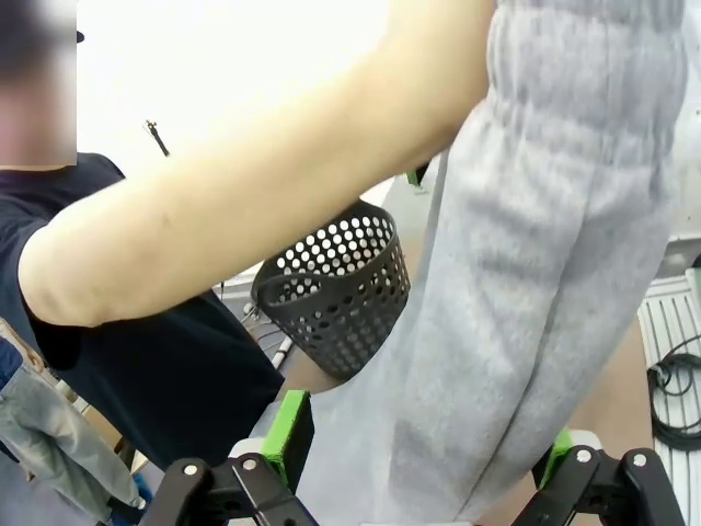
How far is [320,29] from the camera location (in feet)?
4.873

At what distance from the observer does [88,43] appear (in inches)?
70.65

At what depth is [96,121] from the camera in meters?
2.232

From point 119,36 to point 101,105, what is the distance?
0.582 meters

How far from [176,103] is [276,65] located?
0.695 m

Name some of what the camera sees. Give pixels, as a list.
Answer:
- grey cloth (548, 275)
- forearm (253, 186)

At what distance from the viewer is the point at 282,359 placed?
2048 mm

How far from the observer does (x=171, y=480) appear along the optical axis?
0.081 metres

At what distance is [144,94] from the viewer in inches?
77.30

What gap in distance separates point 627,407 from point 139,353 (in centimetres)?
64.5

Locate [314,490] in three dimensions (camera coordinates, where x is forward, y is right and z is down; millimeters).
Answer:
(485, -48, 305)

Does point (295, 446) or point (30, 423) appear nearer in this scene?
point (295, 446)

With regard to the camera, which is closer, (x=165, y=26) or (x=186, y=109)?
(x=165, y=26)

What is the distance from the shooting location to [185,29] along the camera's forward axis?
5.318 ft

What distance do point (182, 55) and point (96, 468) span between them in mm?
2131

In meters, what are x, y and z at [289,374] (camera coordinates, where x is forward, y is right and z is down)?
(0.697, -0.109, 0.192)

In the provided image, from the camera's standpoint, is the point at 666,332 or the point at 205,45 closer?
the point at 666,332

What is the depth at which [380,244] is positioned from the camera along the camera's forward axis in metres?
0.659
